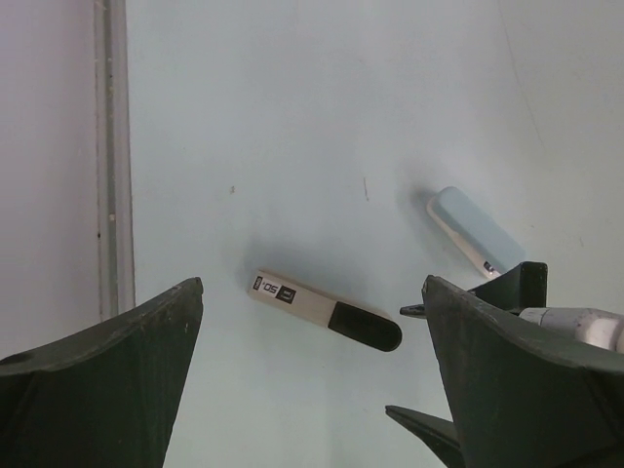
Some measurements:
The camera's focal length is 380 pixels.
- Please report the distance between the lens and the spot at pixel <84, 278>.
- Maybe 0.367 metres.
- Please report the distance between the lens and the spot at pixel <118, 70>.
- Maybe 0.400 metres.
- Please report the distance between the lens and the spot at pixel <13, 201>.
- Maybe 0.294 metres.
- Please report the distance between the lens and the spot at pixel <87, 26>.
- Maybe 0.411 metres.
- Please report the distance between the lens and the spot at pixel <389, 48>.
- Maybe 0.418 metres.
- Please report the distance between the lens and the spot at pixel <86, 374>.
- Maybe 0.078 metres.
